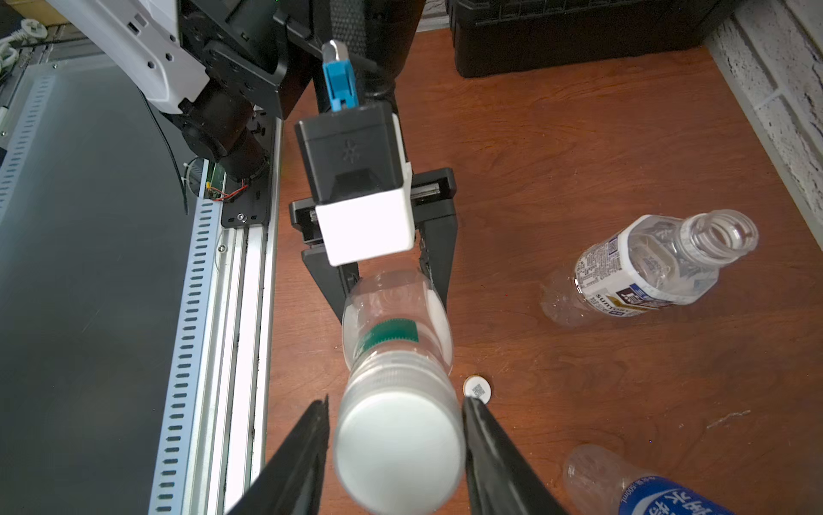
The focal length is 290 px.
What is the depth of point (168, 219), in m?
0.44
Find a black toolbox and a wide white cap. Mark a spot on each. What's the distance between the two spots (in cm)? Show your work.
Black toolbox: pixel (507, 34), depth ≈ 41.0 cm
Wide white cap: pixel (398, 438), depth ≈ 7.6 cm
Gap in the image plane ≈ 37.0 cm
Depth gap = 41.0 - 7.6 = 33.4 cm
Distance = √(gap in the image plane² + depth gap²) = √(37.0² + 33.4²) = 49.8 cm
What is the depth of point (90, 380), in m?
0.38
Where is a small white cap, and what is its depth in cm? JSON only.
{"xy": [476, 387], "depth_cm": 33.3}
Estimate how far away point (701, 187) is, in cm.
39.6
